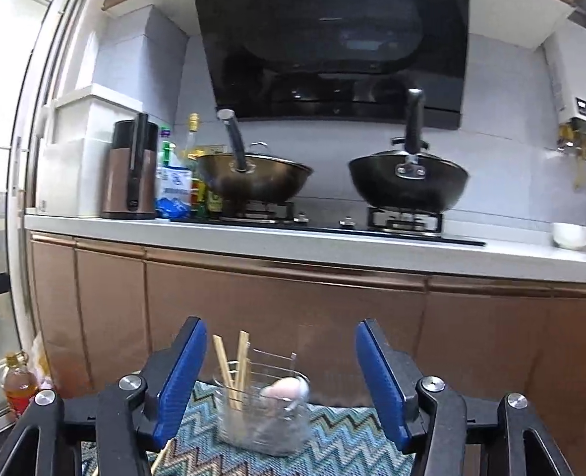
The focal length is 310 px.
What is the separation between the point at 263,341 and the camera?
562mm

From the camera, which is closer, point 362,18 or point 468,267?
point 468,267

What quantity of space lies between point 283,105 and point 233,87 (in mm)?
196

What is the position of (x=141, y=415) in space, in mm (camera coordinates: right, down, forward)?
(-42, 49, 67)

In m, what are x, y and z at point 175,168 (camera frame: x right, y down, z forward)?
(-0.348, -0.210, 0.851)

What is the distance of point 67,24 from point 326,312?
4.942 feet

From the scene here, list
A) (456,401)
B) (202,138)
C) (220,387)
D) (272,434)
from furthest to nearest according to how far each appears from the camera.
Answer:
(202,138) → (220,387) → (272,434) → (456,401)

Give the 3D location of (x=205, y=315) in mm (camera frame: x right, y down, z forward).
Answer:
(-174, 154, 583)

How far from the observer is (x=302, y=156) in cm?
109.3

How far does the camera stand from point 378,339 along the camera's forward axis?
103mm

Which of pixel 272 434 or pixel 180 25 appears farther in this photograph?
pixel 180 25

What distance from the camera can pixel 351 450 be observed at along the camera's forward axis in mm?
403

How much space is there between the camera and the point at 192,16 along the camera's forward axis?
3.197 ft

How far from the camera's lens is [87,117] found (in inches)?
25.06

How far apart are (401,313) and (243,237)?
0.312 metres

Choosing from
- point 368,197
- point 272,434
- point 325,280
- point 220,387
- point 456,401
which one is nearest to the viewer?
point 456,401

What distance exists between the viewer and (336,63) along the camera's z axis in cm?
73.9

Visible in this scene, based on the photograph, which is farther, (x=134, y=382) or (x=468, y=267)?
(x=468, y=267)

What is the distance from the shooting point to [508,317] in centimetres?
46.1

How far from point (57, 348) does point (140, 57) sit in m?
1.047

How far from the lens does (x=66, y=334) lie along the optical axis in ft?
2.305

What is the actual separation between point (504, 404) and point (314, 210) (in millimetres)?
1048

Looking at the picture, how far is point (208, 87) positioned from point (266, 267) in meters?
0.962
